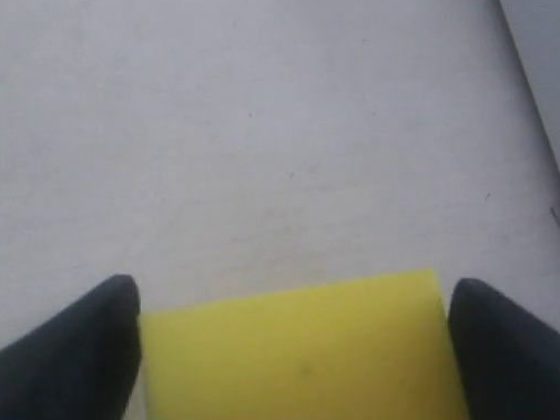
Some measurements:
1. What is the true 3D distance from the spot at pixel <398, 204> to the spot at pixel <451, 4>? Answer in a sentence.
A string stretched from the spot at pixel <398, 204> to the spot at pixel <451, 4> would measure 9.0 centimeters.
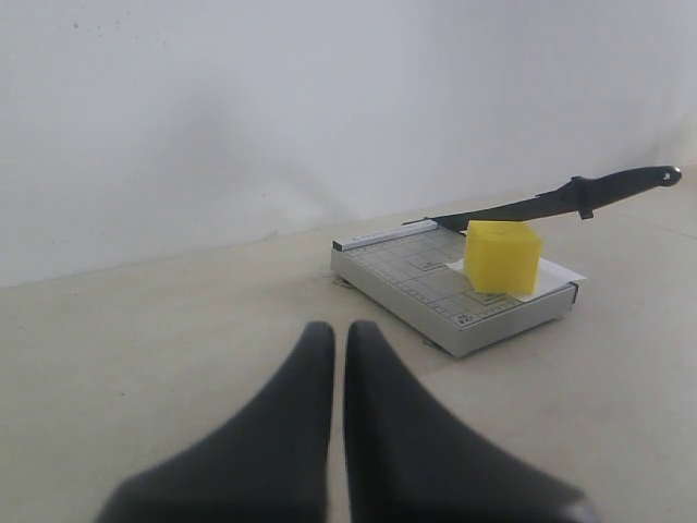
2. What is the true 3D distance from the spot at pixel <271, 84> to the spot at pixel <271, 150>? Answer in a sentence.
A string stretched from the spot at pixel <271, 84> to the spot at pixel <271, 150> would measure 8.8 centimeters.
